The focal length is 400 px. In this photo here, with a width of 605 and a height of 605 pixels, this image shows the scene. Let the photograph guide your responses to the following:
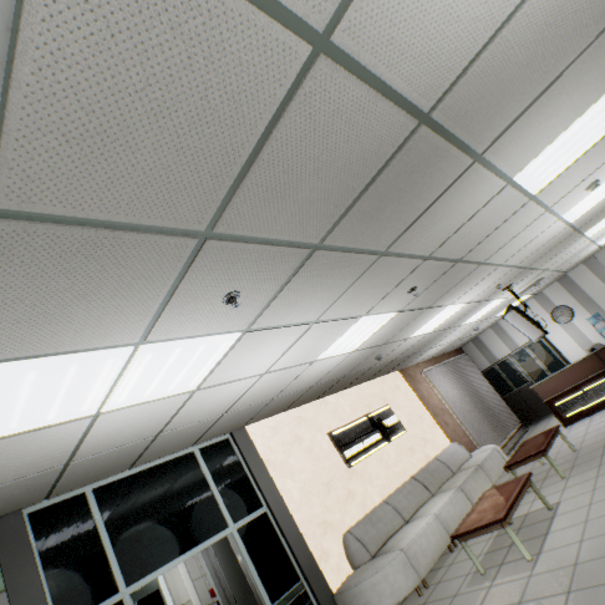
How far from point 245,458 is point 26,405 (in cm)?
417

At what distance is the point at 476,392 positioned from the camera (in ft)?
42.3

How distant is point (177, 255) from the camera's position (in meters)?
2.12

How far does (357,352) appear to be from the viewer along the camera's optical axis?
651 cm

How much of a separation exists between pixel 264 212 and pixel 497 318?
12.8 metres

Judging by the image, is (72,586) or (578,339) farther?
(578,339)

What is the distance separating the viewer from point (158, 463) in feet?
17.2

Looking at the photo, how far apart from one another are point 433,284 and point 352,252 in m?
2.58

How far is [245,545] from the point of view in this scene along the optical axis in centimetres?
524

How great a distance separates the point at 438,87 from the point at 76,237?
1981 mm

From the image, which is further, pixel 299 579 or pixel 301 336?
pixel 299 579

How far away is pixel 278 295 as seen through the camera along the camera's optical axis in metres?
3.20

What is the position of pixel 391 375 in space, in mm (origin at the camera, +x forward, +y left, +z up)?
(10668, -2308, -1963)

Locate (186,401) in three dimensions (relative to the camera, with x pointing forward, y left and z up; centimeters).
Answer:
(404, 123, -105)

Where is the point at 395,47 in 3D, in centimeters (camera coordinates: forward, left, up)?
(188, -39, 110)

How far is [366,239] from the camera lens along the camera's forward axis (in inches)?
129

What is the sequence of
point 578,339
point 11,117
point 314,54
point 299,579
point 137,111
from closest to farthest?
point 11,117
point 137,111
point 314,54
point 299,579
point 578,339

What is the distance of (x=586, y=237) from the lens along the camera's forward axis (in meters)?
9.36

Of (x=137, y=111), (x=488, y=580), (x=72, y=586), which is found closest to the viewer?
(x=137, y=111)

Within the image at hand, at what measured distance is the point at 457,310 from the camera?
27.0ft

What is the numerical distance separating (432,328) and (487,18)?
6.78m

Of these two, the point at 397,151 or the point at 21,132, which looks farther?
the point at 397,151

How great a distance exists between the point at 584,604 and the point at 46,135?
5.02m
